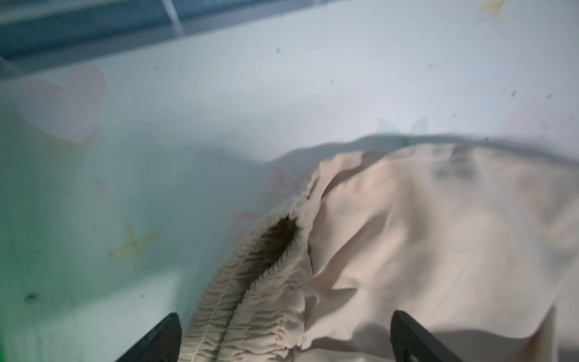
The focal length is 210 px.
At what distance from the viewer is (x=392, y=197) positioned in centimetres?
16.2

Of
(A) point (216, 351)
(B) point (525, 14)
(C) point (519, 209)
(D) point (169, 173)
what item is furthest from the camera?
(B) point (525, 14)

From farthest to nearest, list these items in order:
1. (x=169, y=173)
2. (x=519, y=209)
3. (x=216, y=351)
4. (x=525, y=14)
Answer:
(x=525, y=14) > (x=519, y=209) > (x=169, y=173) > (x=216, y=351)

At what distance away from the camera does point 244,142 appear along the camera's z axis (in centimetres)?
15.7

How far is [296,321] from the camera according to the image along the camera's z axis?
129 mm

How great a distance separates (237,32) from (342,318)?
0.21 m

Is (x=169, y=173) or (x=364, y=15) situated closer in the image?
(x=169, y=173)

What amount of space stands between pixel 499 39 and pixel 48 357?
408 mm

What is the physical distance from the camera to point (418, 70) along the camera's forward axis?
7.55 inches

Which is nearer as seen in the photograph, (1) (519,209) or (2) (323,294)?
(2) (323,294)

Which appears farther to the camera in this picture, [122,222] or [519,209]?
[519,209]

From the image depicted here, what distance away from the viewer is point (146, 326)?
0.12 meters

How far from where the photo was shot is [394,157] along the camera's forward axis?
16.8cm

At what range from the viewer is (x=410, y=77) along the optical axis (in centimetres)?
18.9

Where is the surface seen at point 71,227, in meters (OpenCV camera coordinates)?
(-0.137, 0.027, 0.130)

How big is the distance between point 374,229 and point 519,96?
0.18m

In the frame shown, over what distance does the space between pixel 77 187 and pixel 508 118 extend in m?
0.34

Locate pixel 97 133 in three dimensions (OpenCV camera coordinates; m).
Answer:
(-0.130, -0.030, 0.145)

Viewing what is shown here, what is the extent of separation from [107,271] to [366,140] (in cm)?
19.5

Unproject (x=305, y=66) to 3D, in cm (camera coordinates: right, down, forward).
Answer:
(1.2, -8.4, 17.8)

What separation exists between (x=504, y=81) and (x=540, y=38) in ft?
0.21

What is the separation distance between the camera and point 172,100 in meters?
0.16

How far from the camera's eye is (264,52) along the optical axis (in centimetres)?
17.6
